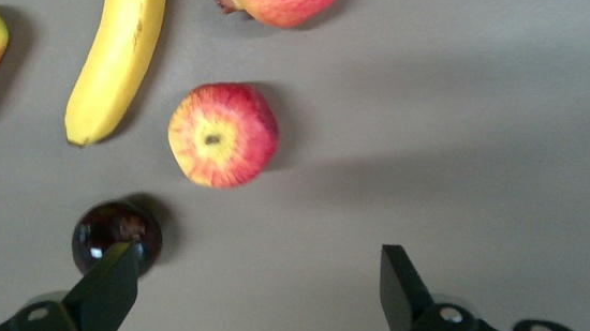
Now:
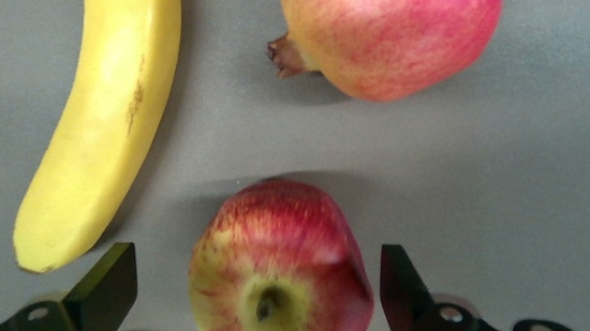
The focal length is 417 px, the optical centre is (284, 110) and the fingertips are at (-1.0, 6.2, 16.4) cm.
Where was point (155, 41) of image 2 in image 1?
out of view
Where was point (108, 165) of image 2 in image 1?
[122, 71]
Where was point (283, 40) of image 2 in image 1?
out of view
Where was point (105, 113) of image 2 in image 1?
[119, 38]
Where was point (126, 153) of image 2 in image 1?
[132, 63]
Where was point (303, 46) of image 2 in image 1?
out of view
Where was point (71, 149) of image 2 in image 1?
[99, 60]
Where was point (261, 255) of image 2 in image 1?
[207, 109]
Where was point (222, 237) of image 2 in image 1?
[186, 100]
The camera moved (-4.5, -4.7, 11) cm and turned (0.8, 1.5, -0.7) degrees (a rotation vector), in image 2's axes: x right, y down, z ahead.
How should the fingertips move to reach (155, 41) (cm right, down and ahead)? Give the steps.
In image 1: out of view, so can't triangulate
Estimated depth ≈ 16.7 cm
Right of the camera = (x - centre x) · depth / focal length = (155 - 284) · 16.7 / 417 = -5.2 cm
Down from the camera = (y - centre y) · depth / focal length = (41 - 110) · 16.7 / 417 = -2.8 cm
Offset = (right, down, depth) - fingertips = (-5.2, -2.8, 16.7) - (-1.0, 6.2, 16.4) = (-4.2, -9.0, 0.3) cm
Would closing now pinch that exact spot? no
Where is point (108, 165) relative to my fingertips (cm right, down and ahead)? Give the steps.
In image 1: (122, 71)
Lens distortion: small
With the camera's turn undone = (122, 71) rotated by (-0.8, -1.5, 0.7) degrees = (110, 74)
Disparity in y = 74 - 165 = -91 px
Pixels from centre = 74 - 110 = -36 px
Depth = (focal length · move down - pixels from centre · move ahead) / disparity = (417 · (-4.7) - (-36) · 11) / (-91) = (-1959.9 - (-396)) / (-91) = -1563.9 / (-91) = 17.2 cm
Right of the camera = (x - centre x) · depth / focal length = (108 - 284) · 17.2 / 417 = -7.3 cm
Down from the camera = (y - centre y) · depth / focal length = (165 - 110) · 17.2 / 417 = 2.3 cm
Offset = (right, down, depth) - fingertips = (-7.3, 2.3, 17.2) - (-1.0, 6.2, 16.4) = (-6.3, -3.9, 0.8) cm
Would closing now pinch that exact spot? no
